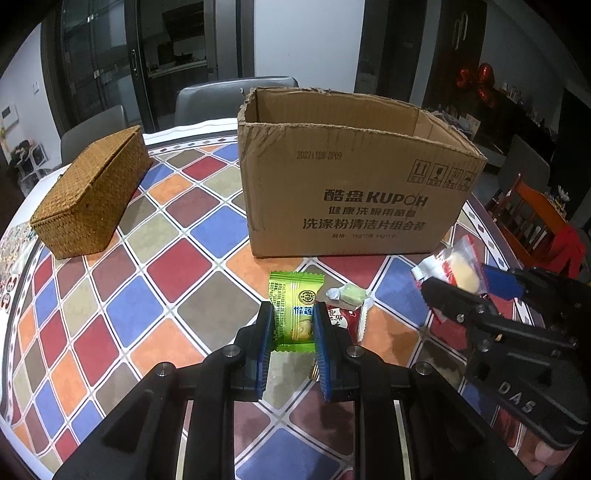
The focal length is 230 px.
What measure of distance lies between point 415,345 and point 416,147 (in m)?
0.19

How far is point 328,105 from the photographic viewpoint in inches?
9.52

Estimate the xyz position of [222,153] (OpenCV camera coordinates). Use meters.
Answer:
(-0.141, -0.195, 0.408)

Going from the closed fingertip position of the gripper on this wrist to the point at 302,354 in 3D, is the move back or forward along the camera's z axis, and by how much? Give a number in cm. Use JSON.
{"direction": "forward", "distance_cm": 6.0}

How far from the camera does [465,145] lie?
174 mm

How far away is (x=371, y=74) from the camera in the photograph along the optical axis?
2474 mm

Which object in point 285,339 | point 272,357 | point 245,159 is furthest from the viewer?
point 272,357

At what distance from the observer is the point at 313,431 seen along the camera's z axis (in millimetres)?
147

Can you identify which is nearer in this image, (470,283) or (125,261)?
(470,283)

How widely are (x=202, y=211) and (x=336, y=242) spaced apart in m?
0.19

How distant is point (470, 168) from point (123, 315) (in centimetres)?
39.2

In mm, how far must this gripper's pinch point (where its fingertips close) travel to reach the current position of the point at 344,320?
83

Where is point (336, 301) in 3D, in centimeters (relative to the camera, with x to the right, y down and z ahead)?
(4.4, 5.1, 22.4)

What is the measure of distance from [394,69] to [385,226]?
3295 mm

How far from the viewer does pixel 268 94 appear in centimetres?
22.8

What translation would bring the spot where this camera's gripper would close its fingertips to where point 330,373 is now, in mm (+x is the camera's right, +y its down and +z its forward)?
(13, 6, -63)

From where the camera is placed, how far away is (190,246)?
26.3 centimetres

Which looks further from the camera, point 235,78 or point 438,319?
point 235,78

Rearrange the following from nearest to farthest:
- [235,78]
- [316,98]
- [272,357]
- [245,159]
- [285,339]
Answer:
[285,339], [245,159], [272,357], [316,98], [235,78]

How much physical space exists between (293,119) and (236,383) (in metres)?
0.29

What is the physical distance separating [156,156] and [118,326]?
39.0 cm

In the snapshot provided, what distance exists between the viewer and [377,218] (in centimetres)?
20.7

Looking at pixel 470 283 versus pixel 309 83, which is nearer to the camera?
pixel 470 283

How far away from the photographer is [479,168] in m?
0.15

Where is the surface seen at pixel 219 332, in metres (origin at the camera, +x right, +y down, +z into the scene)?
(-0.070, 0.078, 0.201)

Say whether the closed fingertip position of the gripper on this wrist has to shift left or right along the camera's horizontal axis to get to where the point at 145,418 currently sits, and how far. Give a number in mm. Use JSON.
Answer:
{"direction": "left", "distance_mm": 44}

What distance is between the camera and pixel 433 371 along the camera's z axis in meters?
0.06
